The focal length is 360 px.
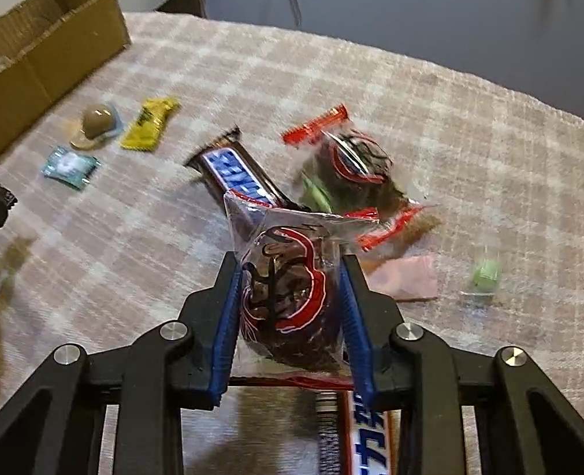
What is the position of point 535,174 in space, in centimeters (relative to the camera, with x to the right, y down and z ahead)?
(16.3, -3.4, 19.4)

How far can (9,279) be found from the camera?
0.172m

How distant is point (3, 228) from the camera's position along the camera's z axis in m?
0.189

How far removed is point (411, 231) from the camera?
0.184 m

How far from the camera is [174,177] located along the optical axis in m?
0.206

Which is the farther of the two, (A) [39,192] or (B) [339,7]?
(B) [339,7]

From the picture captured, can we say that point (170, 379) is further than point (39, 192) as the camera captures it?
No

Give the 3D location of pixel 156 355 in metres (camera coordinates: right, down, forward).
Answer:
(-0.030, 0.027, 0.072)

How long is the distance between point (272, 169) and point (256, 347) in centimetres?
12.3

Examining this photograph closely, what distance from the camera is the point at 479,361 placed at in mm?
74

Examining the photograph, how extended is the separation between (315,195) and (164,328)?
112mm

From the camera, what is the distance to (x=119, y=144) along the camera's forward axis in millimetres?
220

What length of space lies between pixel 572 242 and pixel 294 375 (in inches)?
7.36

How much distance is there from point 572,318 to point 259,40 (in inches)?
12.10

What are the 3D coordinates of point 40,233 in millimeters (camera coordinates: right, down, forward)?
(-162, 5, 189)

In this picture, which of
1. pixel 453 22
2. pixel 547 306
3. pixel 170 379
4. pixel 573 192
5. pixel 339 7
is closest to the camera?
pixel 170 379

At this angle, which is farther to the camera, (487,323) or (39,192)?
(39,192)

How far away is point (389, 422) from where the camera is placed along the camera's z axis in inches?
5.02

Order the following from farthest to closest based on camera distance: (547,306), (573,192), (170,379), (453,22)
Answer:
(453,22)
(573,192)
(547,306)
(170,379)

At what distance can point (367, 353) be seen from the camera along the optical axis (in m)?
0.079

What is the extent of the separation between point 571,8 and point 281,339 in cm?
69.3

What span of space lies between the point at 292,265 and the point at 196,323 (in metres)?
0.037

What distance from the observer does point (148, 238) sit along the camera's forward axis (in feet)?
0.616
